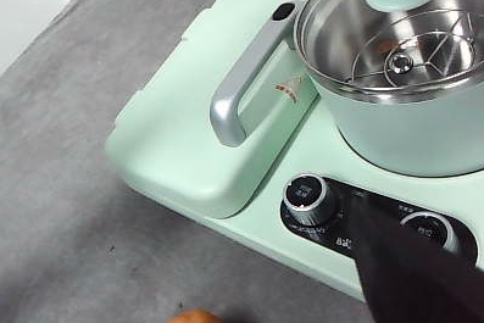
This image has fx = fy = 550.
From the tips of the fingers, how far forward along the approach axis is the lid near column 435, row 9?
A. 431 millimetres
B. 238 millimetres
B.
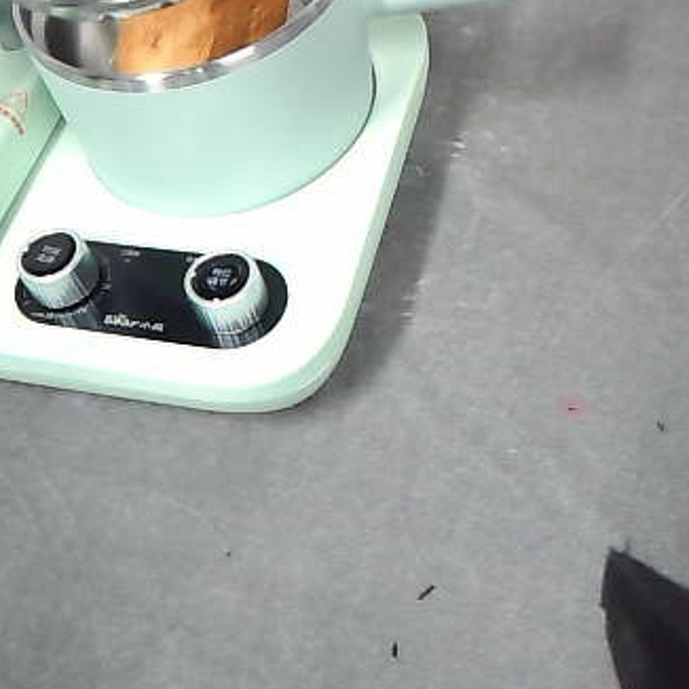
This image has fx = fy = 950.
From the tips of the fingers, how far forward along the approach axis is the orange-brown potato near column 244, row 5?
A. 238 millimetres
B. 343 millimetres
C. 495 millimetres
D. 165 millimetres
B.
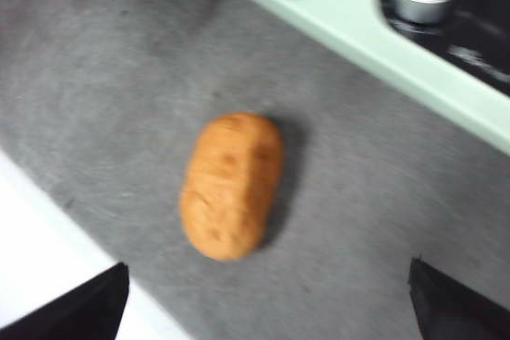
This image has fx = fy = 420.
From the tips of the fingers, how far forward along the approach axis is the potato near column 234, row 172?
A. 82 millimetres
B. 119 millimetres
B.
